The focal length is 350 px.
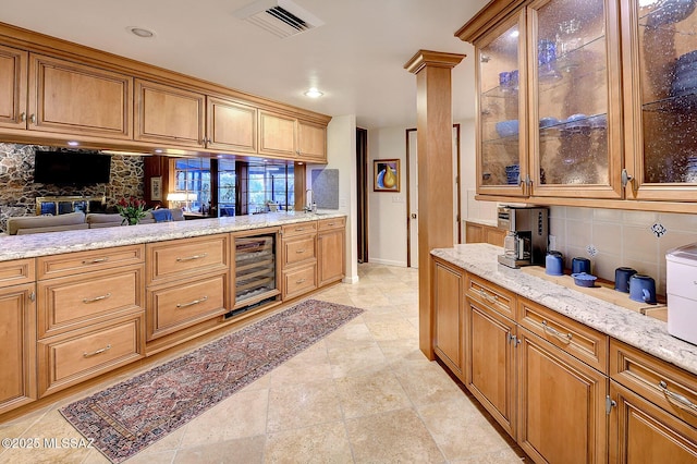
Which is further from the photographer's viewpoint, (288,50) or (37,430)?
(288,50)

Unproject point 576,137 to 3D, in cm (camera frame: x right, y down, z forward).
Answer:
(101, -42, 155)

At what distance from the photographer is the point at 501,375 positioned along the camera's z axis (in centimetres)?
172

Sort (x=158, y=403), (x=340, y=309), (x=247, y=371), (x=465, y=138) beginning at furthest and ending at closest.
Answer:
(x=465, y=138) → (x=340, y=309) → (x=247, y=371) → (x=158, y=403)

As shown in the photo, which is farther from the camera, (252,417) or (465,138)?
(465,138)

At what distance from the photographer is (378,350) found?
9.46ft

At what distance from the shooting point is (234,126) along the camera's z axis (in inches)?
144

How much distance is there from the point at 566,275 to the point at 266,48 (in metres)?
2.47

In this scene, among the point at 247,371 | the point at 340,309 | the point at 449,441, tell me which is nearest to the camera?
the point at 449,441

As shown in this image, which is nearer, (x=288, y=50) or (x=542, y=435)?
(x=542, y=435)

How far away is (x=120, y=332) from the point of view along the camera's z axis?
8.07 ft

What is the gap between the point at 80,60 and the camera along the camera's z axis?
2.51 m

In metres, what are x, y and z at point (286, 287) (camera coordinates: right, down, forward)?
(-0.71, 0.63, 4.02)

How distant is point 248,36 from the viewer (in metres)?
2.39

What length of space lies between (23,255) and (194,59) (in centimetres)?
180

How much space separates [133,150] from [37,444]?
7.60 feet

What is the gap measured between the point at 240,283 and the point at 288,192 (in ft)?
7.77

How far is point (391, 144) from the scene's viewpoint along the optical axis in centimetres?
591

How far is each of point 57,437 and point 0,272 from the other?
3.08 feet

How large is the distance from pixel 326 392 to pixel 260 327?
51.9 inches

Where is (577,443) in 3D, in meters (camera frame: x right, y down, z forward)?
(0.82, 0.76, 1.26)

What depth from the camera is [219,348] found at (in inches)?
116

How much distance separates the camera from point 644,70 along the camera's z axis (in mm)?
1212
